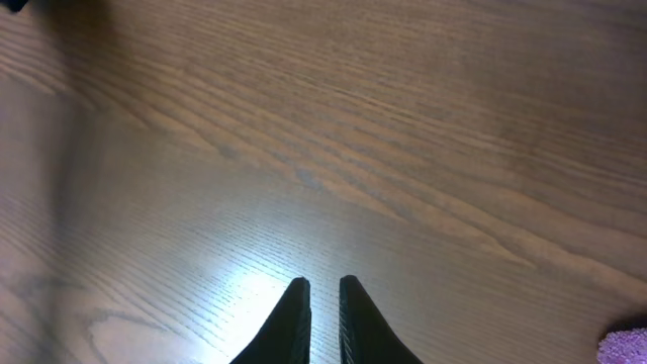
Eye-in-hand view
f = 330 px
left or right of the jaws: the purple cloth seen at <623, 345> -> Right, judging by the image.
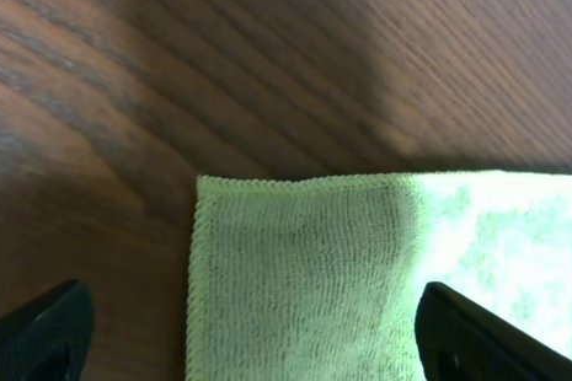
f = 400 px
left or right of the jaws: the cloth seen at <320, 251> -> Right, judging by the image.
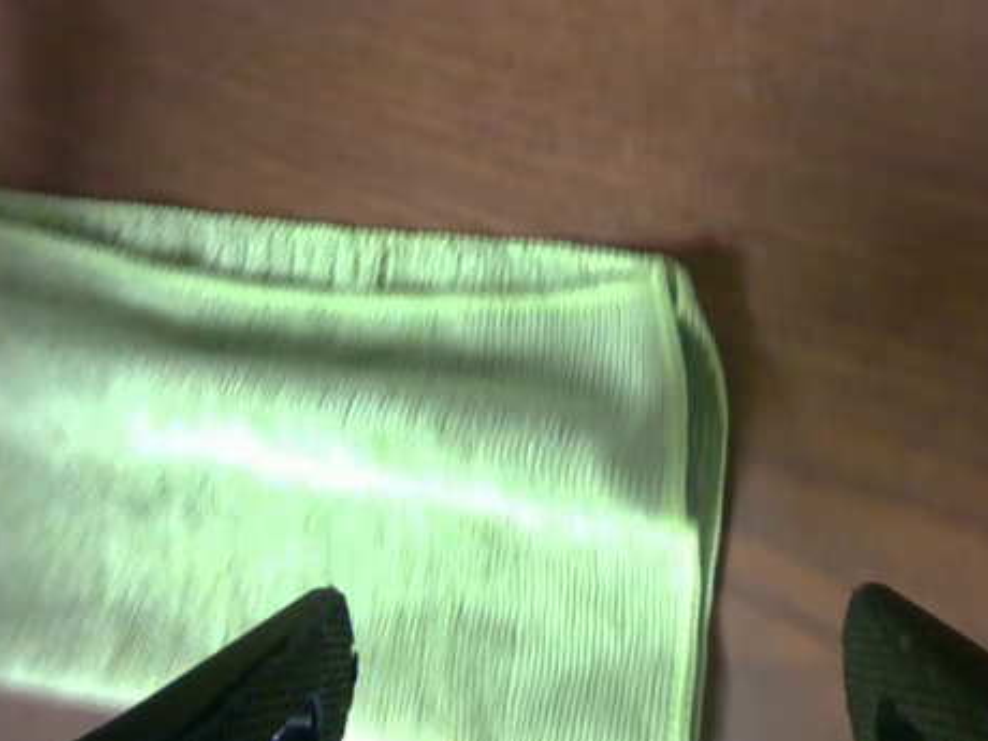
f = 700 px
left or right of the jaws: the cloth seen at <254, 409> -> Left, judging by the image.
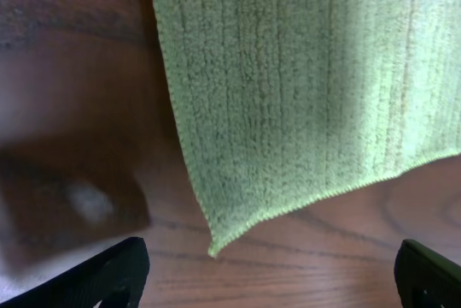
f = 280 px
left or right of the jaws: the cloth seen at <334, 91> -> Right, judging by the image.
